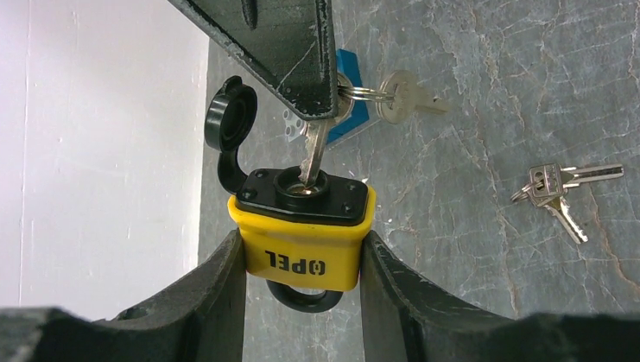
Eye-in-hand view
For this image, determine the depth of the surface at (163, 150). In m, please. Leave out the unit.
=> 0.601
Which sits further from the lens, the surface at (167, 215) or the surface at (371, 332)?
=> surface at (167, 215)
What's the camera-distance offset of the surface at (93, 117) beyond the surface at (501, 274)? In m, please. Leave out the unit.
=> 0.317
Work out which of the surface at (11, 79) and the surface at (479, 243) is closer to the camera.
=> surface at (479, 243)
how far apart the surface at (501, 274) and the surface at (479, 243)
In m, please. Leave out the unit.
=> 0.022
